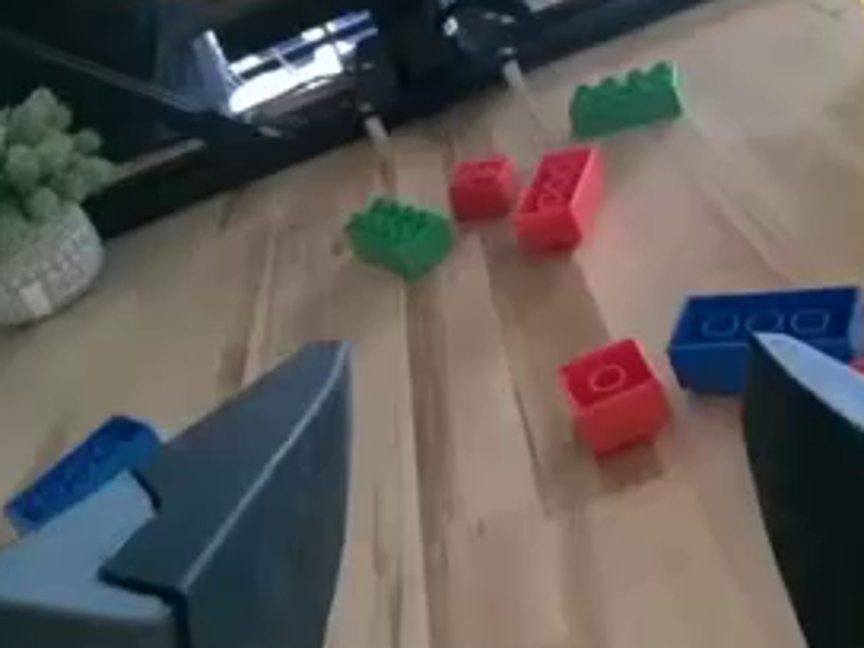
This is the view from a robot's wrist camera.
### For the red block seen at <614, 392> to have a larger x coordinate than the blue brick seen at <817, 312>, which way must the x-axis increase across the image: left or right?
left

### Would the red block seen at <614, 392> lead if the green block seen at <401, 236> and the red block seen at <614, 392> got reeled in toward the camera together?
yes

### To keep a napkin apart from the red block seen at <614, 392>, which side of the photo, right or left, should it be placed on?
left

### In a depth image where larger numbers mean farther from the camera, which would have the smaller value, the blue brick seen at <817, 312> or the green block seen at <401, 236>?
the blue brick

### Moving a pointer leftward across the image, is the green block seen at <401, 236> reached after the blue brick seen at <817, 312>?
yes

